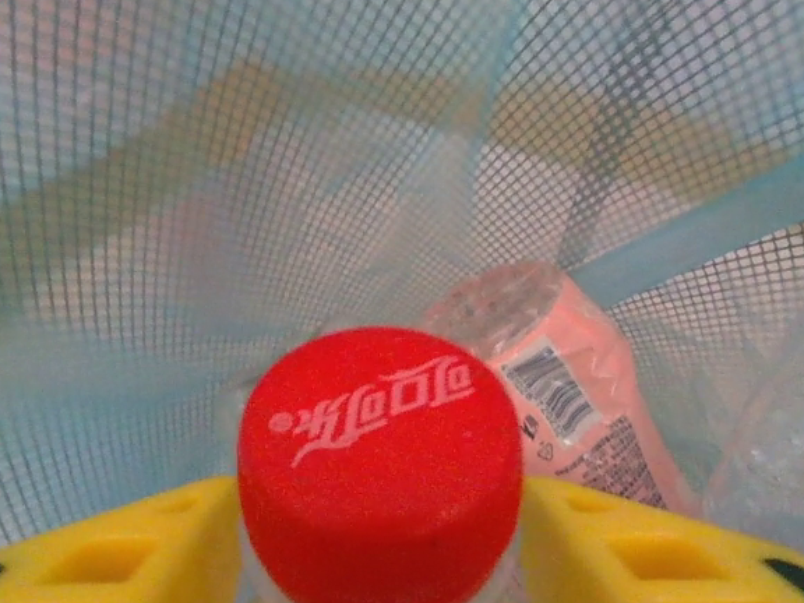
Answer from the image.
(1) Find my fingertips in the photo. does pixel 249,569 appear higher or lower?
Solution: Lower
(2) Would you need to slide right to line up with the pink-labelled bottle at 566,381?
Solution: Yes
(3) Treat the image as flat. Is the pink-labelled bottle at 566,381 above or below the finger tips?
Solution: Above
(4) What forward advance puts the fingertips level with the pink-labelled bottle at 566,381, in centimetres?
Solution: 5.8 centimetres
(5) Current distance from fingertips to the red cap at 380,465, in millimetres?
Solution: 23 millimetres
